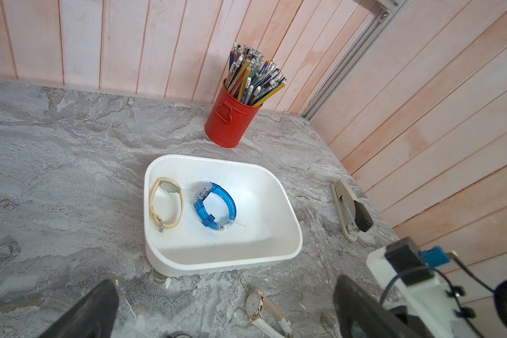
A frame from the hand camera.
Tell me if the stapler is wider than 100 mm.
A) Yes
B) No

B) No

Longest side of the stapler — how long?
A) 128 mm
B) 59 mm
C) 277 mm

A) 128 mm

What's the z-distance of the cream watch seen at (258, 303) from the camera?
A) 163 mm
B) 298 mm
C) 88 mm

B) 298 mm

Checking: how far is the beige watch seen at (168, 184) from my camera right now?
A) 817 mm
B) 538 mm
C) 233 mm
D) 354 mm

D) 354 mm

